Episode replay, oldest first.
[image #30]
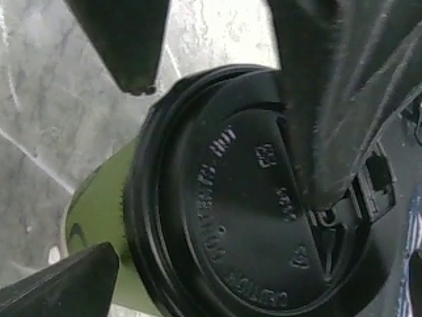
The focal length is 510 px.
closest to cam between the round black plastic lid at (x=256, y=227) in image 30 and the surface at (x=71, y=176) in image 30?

round black plastic lid at (x=256, y=227) in image 30

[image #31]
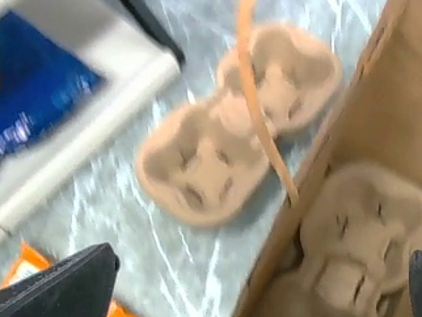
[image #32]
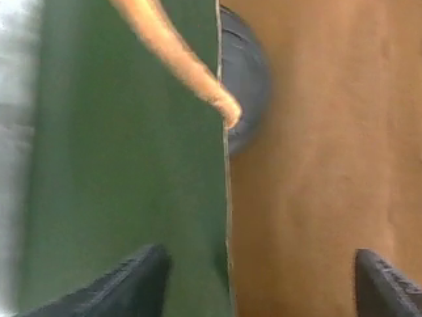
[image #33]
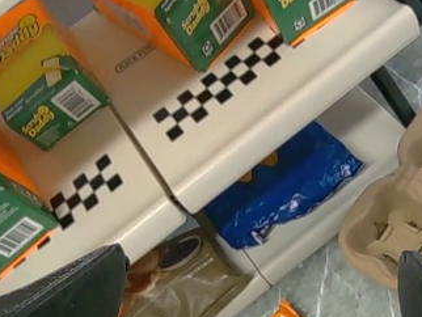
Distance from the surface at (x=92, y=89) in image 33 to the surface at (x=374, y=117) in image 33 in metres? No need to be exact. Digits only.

0.32

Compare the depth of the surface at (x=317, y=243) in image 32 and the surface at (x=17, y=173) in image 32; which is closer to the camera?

surface at (x=317, y=243) in image 32

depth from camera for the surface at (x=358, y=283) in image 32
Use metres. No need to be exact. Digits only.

0.13

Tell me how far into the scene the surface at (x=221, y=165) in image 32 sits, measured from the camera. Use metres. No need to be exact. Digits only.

0.15

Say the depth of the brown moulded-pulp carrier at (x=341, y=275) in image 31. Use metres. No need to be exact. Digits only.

0.41

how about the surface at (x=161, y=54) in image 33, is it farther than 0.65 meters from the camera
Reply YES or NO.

NO

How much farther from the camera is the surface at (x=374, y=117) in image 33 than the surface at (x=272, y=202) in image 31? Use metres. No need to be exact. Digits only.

0.09

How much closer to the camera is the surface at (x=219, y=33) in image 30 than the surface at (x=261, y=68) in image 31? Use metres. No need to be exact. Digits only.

0.22

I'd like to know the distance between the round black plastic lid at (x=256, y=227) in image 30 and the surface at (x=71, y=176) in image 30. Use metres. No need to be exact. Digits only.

0.12

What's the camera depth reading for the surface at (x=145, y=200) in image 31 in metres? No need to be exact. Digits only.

0.50

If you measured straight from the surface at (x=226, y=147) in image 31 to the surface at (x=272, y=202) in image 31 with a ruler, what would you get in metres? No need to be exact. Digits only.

0.07

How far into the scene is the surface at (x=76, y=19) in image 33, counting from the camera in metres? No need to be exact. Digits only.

0.54

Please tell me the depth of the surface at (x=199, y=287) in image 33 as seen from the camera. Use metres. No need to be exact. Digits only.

0.53

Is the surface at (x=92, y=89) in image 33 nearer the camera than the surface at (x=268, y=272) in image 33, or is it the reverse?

surface at (x=92, y=89) in image 33

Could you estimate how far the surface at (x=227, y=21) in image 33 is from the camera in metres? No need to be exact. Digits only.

0.43

